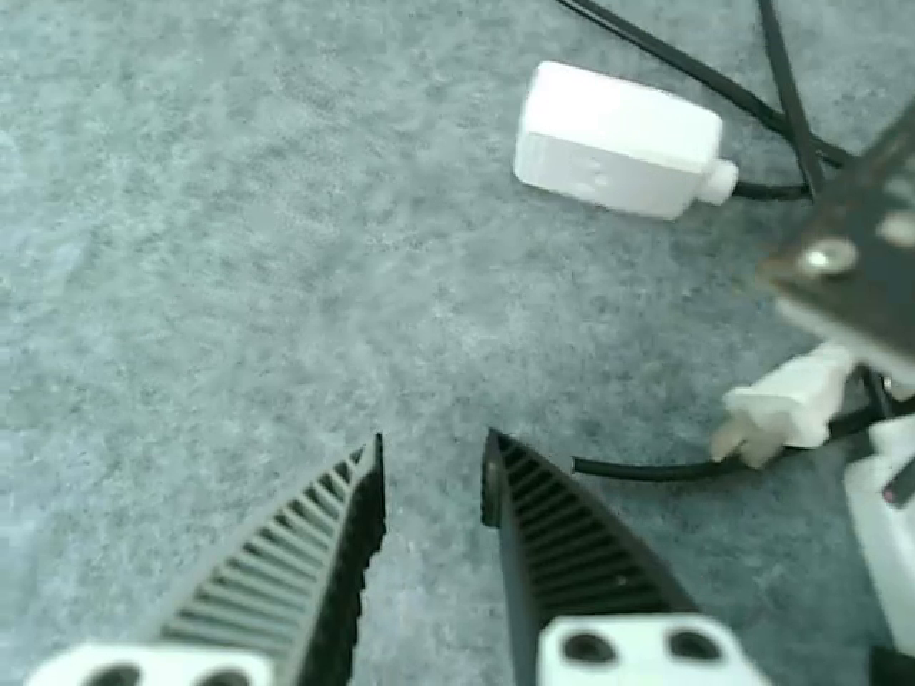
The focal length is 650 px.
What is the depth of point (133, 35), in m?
0.184
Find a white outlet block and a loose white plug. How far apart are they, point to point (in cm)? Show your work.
White outlet block: pixel (618, 139), depth ~ 14.7 cm
Loose white plug: pixel (785, 415), depth ~ 13.8 cm
Difference in the image plane ~ 6.9 cm
Depth difference = 14.7 - 13.8 = 0.9 cm
Distance = sqrt(difference in the image plane**2 + depth difference**2) = sqrt(6.9**2 + 0.9**2) = 7.0 cm
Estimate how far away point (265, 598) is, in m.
0.082
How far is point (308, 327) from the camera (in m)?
0.163
